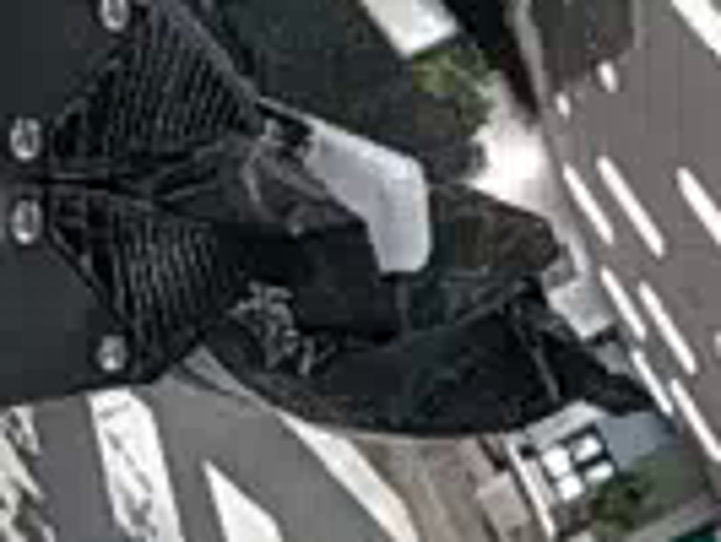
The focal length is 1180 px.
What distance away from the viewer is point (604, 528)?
26.723 ft

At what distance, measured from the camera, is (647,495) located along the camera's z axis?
26.882 ft

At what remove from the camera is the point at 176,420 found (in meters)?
3.96

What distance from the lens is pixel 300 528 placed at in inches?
185.42

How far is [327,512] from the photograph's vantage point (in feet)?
17.19

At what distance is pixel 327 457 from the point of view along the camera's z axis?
19.084ft
